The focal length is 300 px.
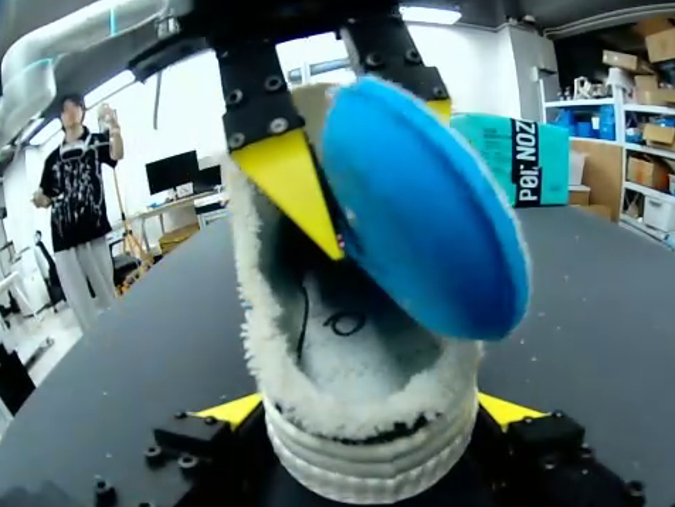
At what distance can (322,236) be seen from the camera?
0.084 meters

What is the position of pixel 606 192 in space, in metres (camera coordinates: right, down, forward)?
(1.788, -0.491, 1.376)

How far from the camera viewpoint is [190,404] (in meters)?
0.119

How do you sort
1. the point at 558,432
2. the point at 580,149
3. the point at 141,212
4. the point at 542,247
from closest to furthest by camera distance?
1. the point at 558,432
2. the point at 542,247
3. the point at 580,149
4. the point at 141,212

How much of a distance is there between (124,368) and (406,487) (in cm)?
18.5

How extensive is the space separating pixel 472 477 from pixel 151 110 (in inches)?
157.24

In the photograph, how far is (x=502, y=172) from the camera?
1.299ft

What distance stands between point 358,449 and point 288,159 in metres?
0.083

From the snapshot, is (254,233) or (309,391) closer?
(309,391)

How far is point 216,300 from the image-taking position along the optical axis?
0.230m

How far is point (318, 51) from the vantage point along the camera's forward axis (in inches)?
107.68

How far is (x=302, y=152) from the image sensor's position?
8.8 centimetres

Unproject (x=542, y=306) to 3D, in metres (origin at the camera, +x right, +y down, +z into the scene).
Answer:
(0.129, 0.030, 0.154)

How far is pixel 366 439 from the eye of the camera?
5.9 centimetres

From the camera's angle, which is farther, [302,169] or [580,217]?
[580,217]

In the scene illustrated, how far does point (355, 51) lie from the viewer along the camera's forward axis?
97mm

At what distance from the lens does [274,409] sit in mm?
71

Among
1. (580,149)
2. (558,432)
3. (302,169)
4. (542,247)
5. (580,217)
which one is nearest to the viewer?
(558,432)

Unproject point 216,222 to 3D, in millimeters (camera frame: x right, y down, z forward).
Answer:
(-265, -72, 613)

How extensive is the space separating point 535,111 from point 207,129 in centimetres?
381.0

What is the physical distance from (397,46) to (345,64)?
5.735 feet

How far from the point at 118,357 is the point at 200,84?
140.94 inches

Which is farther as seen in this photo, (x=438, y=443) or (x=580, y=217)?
(x=580, y=217)
